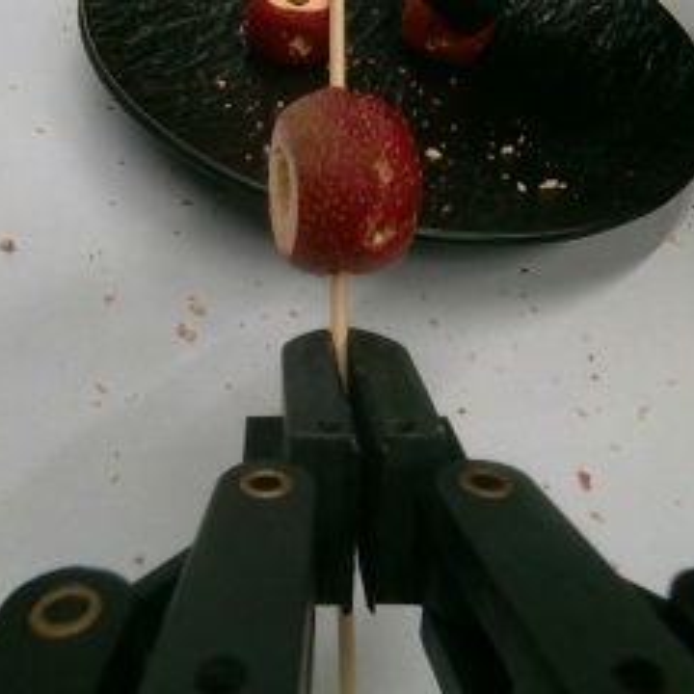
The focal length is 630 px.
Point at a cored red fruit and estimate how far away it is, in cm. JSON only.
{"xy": [345, 151], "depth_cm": 7.9}
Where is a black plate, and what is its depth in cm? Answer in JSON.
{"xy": [571, 125], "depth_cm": 20.2}
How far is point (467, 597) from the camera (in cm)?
6.1
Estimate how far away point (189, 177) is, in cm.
18.7
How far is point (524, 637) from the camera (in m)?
0.050
